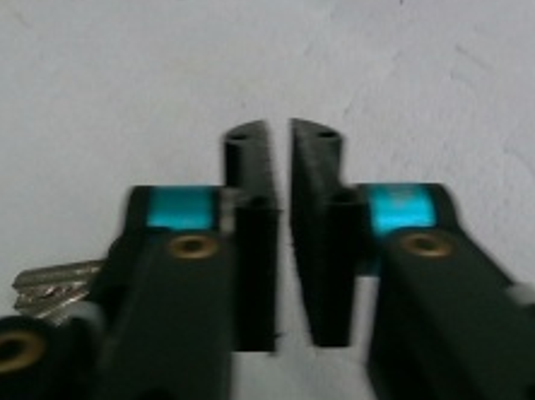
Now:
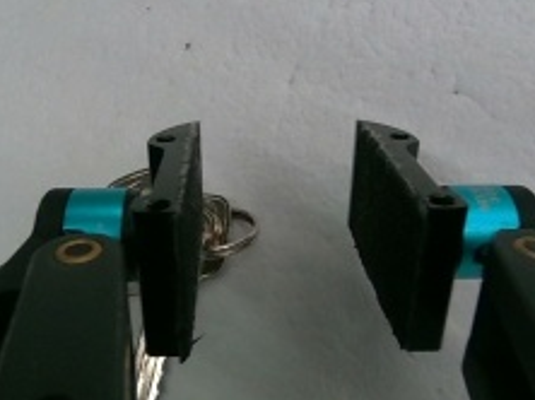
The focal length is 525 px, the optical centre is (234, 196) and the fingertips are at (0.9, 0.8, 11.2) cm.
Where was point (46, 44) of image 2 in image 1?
[151, 100]
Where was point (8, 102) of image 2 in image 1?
[100, 133]
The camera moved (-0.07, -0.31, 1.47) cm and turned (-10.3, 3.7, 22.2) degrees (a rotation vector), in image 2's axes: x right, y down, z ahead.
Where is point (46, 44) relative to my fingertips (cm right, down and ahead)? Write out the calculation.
Match in image 1: (151, 100)
Lens distortion: small
Without the rotation = (151, 100) rotated by (10.3, -3.7, -22.2) degrees = (61, 47)
Shift in x = 61 - 46 = 15 px
Pixels from centre = 61 - 234 = -173 px
Depth = (focal length * move right - pixels from centre * move ahead) / shift = (525 * (-0.07) - (-173) * 1.47) / 15 = (-36.75 - (-254.31)) / 15 = 217.56 / 15 = 14.5 cm
Right of the camera = (x - centre x) * depth / focal length = (46 - 234) * 14.5 / 525 = -5.2 cm
Down from the camera = (y - centre y) * depth / focal length = (44 - 196) * 14.5 / 525 = -4.2 cm
From the fingertips = (right, down, depth) - fingertips = (-5.2, -4.2, 14.5) - (0.9, 0.8, 11.2) = (-6.1, -5.0, 3.3) cm
If I closed now, would that point be between the fingertips? no
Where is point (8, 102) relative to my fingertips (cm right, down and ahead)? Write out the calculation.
Match in image 1: (100, 133)
Lens distortion: small
Without the rotation = (100, 133) rotated by (10.3, -3.7, -22.2) degrees = (26, 100)
Shift in x = 26 - 8 = 18 px
Pixels from centre = 26 - 234 = -208 px
Depth = (focal length * move right - pixels from centre * move ahead) / shift = (525 * (-0.07) - (-208) * 1.47) / 18 = (-36.75 - (-305.76)) / 18 = 269.01 / 18 = 14.9 cm
Right of the camera = (x - centre x) * depth / focal length = (8 - 234) * 14.9 / 525 = -6.4 cm
Down from the camera = (y - centre y) * depth / focal length = (102 - 196) * 14.9 / 525 = -2.7 cm
From the fingertips = (right, down, depth) - fingertips = (-6.4, -2.7, 14.9) - (0.9, 0.8, 11.2) = (-7.3, -3.5, 3.7) cm
If I closed now, would that point be between the fingertips? no
